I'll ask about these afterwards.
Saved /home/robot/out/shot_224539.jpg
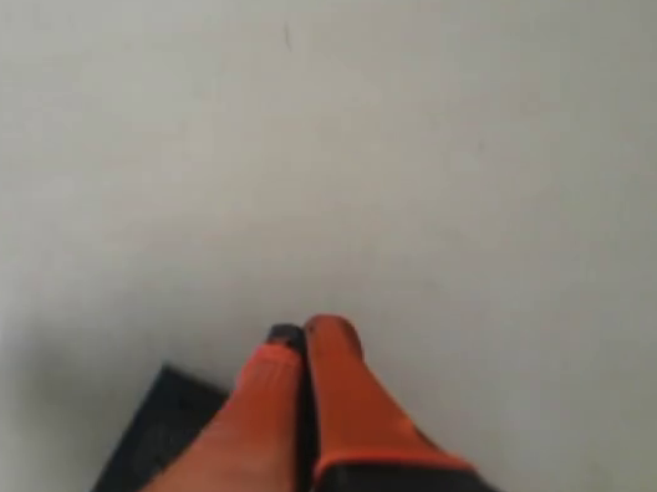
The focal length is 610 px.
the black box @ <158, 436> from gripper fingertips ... 22.2 centimetres
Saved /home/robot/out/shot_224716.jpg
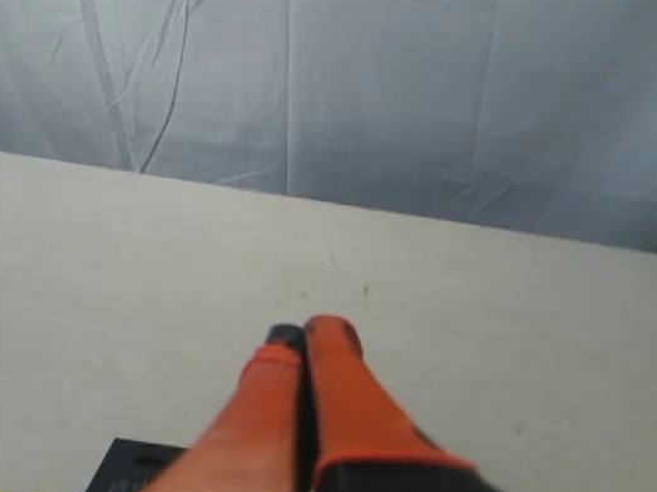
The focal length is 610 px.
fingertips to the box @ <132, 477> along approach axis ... 16.7 centimetres
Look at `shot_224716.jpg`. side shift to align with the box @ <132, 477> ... Left by 9.2 centimetres
